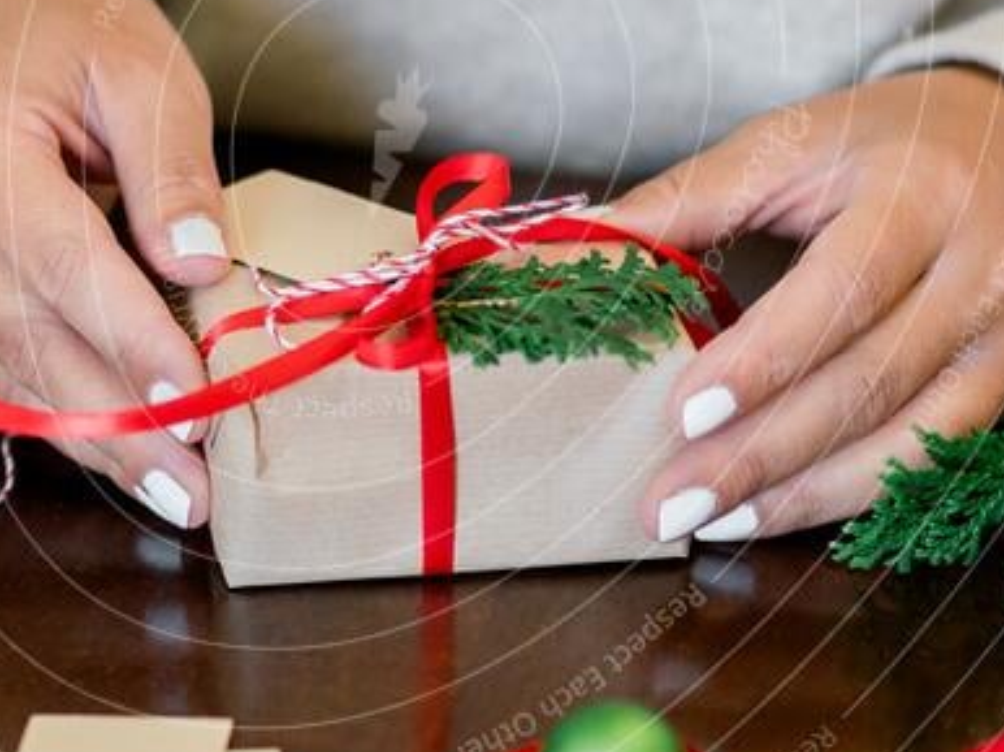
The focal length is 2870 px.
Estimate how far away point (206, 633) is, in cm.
51.0
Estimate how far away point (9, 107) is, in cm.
55.8
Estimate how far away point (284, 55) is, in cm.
60.3
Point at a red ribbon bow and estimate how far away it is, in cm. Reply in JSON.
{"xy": [362, 339], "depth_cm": 51.0}
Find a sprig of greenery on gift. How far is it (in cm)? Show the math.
Position in the image: (563, 308)
Edge pixels: (435, 316), (703, 300)
Size in the image = √((703 − 435)² + (316 − 300)²) = 268 px
Physical size ≈ 4.8 cm
Distance = focal length × physical size / size in the image = 2870 × 4.8 / 268 = 51.4 cm
